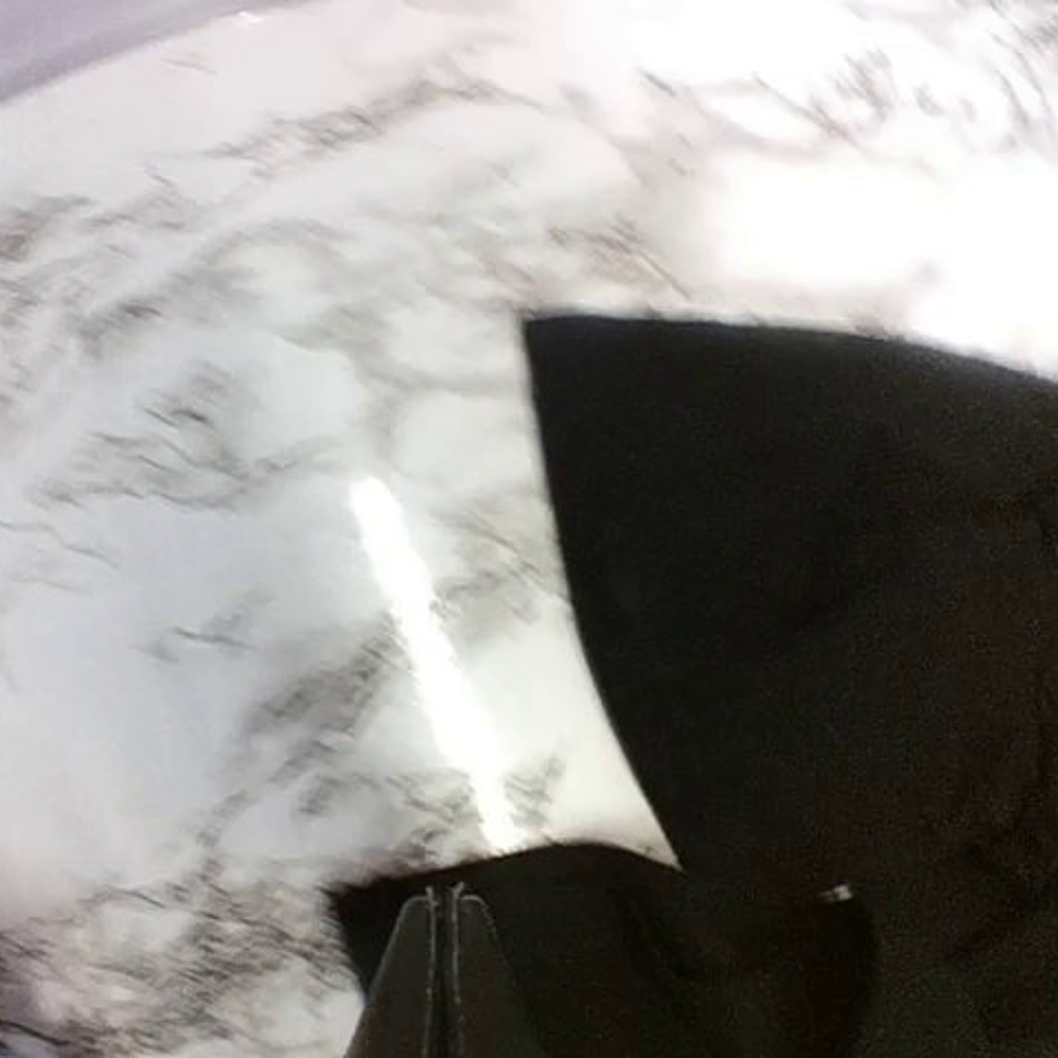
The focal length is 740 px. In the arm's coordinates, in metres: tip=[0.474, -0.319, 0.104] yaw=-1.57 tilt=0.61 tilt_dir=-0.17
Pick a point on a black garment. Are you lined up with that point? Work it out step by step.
Black garment: at (849, 549)
Spot straight below the gripper: (407, 809)
Offset right in the picture ≈ 0.136 m
Offset up in the picture ≈ 0.068 m
Picture right, in the arm's axes = (cos(yaw), sin(yaw)) = (cos(-1.57), sin(-1.57)) = (0.001, -1.000)
Picture up, in the arm's axes = (-sin(yaw), cos(yaw)) = (1.000, 0.001)
Move = offset right × picture right + offset up × picture up = 0.136 × (0.001, -1.000) + 0.068 × (1.000, 0.001) = (0.068, -0.136) m
Target = tip + move = (0.474, -0.319) + (0.068, -0.136) = (0.542, -0.455) m
Length of the move = √(0.068² + (-0.136)²) = 0.152 m
Lined up (within 0.02 m)? 0.152 ≥ 0.02, so no
